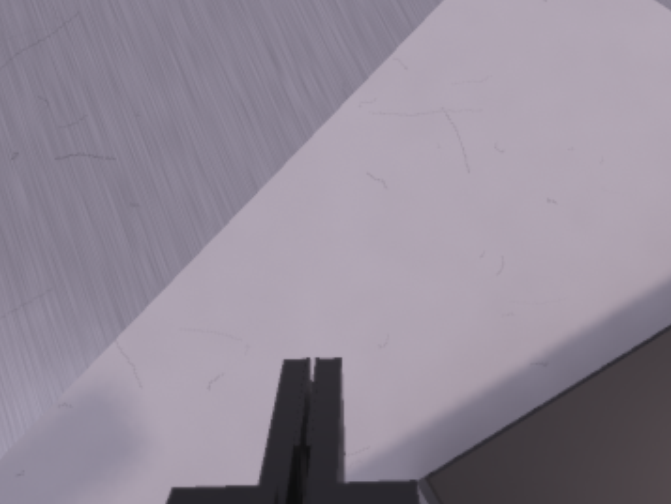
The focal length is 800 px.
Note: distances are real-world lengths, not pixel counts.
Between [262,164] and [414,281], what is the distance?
63mm

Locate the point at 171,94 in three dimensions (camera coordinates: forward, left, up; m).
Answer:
(0.271, 0.055, 0.053)

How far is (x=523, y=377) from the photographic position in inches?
9.44

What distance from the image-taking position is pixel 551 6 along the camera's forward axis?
0.279 m

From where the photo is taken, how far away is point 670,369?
8.18 inches

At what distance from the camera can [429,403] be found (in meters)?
0.238

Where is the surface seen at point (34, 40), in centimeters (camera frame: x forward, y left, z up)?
(27.8, 10.3, 7.3)

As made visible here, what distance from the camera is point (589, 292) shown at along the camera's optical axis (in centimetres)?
24.7

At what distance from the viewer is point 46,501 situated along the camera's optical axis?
0.232 meters

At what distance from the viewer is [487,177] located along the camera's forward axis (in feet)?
0.851

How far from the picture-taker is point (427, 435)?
235 mm

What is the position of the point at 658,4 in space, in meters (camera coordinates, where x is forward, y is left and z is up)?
(0.278, -0.115, 0.088)

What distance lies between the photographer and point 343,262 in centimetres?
25.2
